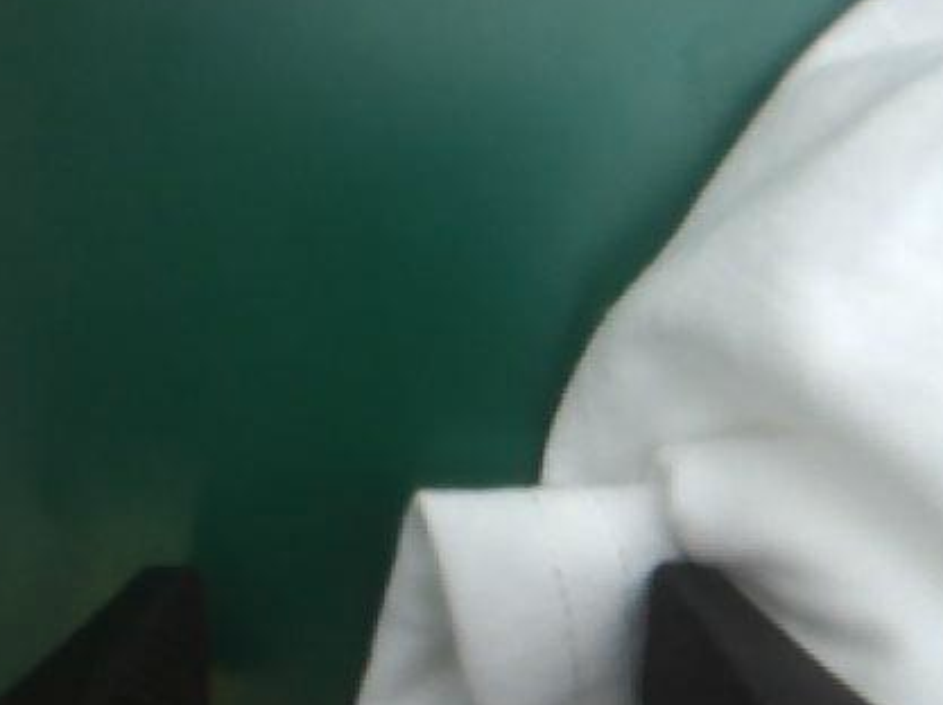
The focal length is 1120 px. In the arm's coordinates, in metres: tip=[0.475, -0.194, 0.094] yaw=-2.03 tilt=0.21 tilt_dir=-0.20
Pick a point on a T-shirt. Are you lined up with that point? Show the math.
T-shirt: at (505, 636)
Spot straight below the gripper: (440, 644)
Error right in the image ≈ 0.007 m
Error up in the image ≈ 0.002 m
Image right, in the arm's axes = (cos(yaw), sin(yaw)) = (cos(-2.03), sin(-2.03)) = (-0.443, -0.896)
Image up, in the arm's axes = (-sin(yaw), cos(yaw)) = (0.896, -0.443)
Move = error right × image right + error up × image up = 0.007 × (-0.443, -0.896) + 0.002 × (0.896, -0.443) = (-0.001, -0.007) m
Goal = tip + move = (0.475, -0.194) + (-0.001, -0.007) = (0.474, -0.201) m
Distance to move = √((-0.001)² + (-0.007)²) = 0.007 m
Lined up (within 0.02 m)? 0.007 < 0.02, so yes
